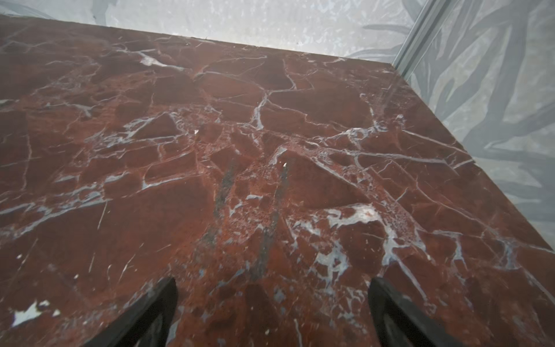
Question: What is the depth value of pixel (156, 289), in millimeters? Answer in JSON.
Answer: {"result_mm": 83}

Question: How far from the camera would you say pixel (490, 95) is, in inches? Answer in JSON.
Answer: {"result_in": 11.2}

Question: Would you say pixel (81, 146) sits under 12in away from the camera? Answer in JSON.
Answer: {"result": true}

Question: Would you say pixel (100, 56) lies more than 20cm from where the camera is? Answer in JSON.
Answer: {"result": true}

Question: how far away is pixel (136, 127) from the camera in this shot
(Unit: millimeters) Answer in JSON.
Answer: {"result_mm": 207}

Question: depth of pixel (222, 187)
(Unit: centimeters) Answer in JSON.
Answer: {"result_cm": 17.6}

